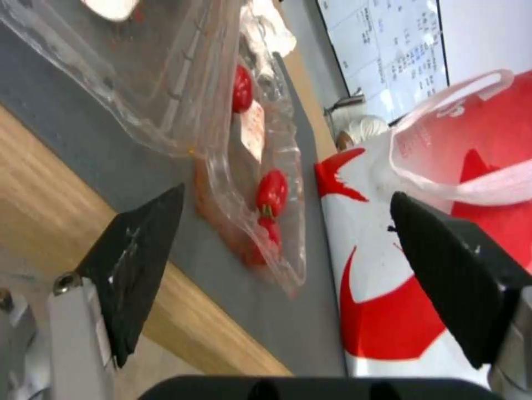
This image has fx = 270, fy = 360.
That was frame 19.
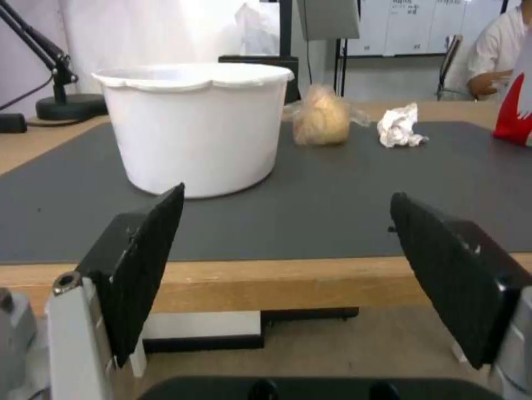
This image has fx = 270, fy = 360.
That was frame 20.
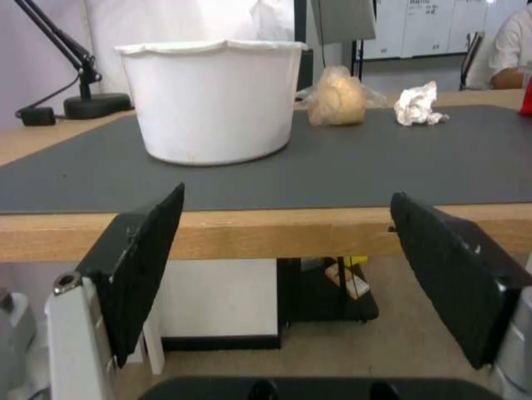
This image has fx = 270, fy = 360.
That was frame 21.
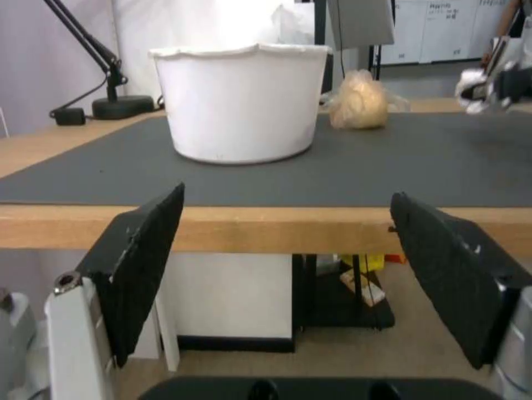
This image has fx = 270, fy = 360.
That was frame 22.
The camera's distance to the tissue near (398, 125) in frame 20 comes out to 44.3 cm.
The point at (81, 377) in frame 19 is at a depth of 5.5 cm.
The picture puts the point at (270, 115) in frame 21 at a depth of 30.2 cm.
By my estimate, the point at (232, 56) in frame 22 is 25.8 cm from the camera.
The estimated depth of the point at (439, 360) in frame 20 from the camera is 109.0 cm.
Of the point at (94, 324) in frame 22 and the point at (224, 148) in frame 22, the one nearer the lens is the point at (94, 324) in frame 22.
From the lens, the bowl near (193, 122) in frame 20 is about 25.4 cm away.
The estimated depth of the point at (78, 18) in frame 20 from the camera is 74.0 cm.
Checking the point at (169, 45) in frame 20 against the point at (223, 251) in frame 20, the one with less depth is the point at (223, 251) in frame 20.
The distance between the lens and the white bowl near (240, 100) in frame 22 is 27.6 cm.
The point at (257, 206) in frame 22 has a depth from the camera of 22.9 cm.
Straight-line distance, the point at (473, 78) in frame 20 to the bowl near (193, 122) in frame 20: 218.0 cm.
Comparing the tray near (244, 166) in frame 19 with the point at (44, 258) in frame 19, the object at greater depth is the tray near (244, 166) in frame 19.
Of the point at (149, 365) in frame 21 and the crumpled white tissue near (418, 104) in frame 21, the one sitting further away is the point at (149, 365) in frame 21.
